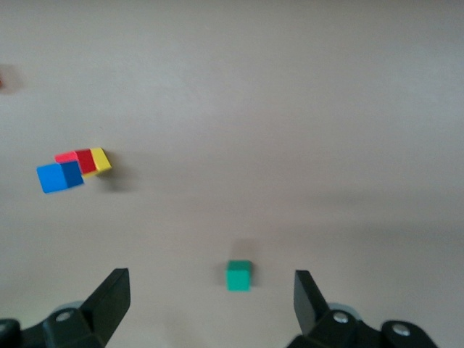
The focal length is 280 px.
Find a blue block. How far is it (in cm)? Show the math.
Pixel: (56, 177)
Endpoints: (56, 163), (63, 189)
Apparent size = sqrt((63 - 56)^2 + (189 - 163)^2) = 27 px
Physical size: about 4.9 cm
Depth = focal length * physical size / apparent size = 280 * 4.9 / 27 = 50.8 cm
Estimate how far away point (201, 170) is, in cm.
61.6
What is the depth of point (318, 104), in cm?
56.5
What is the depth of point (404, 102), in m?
0.549
